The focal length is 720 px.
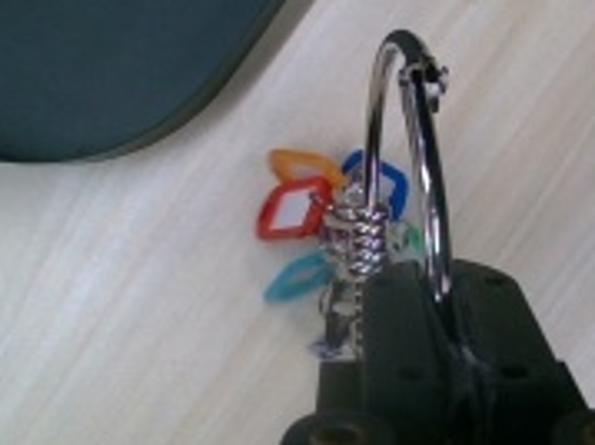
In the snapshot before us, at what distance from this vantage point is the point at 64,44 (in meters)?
0.26

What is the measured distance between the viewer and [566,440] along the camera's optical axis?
0.223 ft

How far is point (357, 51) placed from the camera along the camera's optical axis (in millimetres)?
263

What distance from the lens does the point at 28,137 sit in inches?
10.49

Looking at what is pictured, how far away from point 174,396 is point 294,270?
65 mm

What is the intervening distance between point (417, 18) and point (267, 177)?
0.08 metres

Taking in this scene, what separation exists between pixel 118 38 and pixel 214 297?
97mm

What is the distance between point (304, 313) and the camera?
26.8cm

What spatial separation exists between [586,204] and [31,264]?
0.672ft

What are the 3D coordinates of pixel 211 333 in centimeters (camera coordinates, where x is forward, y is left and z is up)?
(26.9, 3.1, -4.2)

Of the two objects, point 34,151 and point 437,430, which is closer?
point 437,430

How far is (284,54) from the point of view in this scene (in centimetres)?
26.3

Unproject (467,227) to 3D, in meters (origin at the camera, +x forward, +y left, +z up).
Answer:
(0.265, -0.064, -0.002)

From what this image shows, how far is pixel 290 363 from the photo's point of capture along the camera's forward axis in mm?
269

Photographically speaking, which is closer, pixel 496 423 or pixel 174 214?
pixel 496 423

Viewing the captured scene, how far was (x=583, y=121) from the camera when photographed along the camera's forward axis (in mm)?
262

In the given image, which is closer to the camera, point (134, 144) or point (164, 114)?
point (134, 144)
